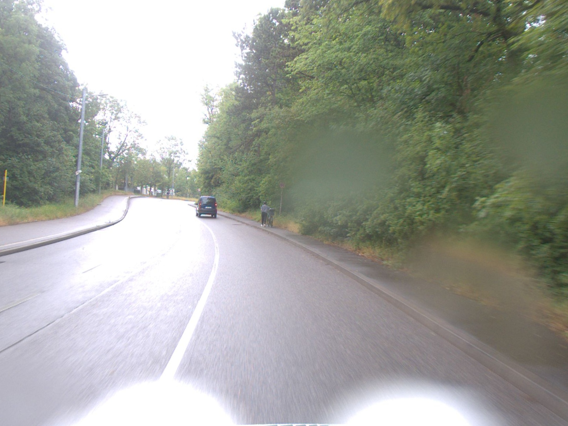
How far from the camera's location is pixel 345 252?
1796 centimetres

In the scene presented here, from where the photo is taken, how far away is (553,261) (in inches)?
373

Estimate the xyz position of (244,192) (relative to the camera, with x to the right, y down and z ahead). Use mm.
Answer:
(-3450, -1664, 50104)

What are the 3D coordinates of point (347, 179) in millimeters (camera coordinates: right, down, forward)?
(2261, -1150, 20570)

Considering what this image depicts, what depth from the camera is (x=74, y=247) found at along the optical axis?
1920cm

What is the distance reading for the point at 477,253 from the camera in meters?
10.3

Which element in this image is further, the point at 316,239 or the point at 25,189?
the point at 25,189

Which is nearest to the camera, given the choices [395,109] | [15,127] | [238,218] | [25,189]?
[395,109]

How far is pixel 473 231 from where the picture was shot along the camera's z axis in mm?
12247

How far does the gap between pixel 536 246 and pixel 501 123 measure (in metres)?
4.04

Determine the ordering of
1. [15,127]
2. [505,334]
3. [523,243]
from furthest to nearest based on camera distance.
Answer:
[15,127], [523,243], [505,334]

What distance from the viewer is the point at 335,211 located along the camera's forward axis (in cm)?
2148

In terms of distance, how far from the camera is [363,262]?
15.0m

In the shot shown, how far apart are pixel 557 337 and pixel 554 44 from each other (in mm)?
3216

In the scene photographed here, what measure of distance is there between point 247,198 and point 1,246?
39.1 m

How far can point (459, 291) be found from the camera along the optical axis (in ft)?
33.1

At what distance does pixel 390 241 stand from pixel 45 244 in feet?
38.3

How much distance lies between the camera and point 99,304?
30.2 ft

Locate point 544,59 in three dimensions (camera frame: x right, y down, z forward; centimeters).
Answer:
(305, -171, 679)

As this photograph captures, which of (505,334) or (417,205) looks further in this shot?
(417,205)

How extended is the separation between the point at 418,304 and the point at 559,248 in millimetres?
2623

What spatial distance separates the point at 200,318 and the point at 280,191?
3296cm

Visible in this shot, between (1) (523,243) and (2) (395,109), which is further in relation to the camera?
(2) (395,109)
